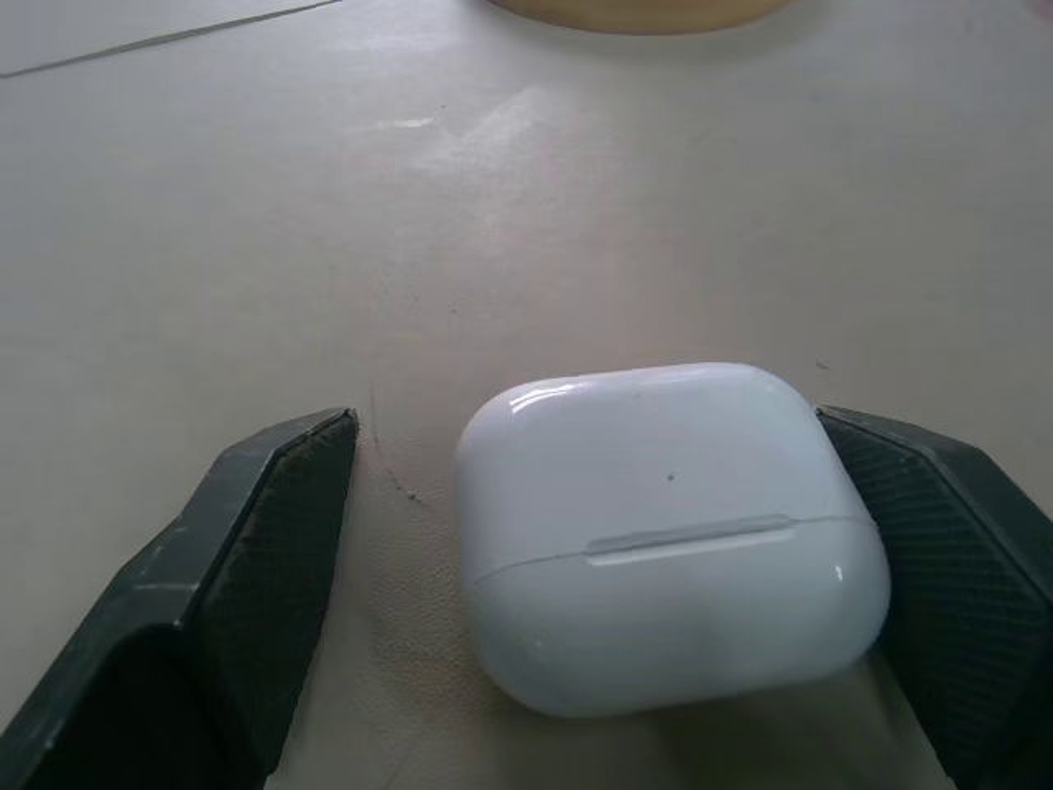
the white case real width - 5.0 centimetres.
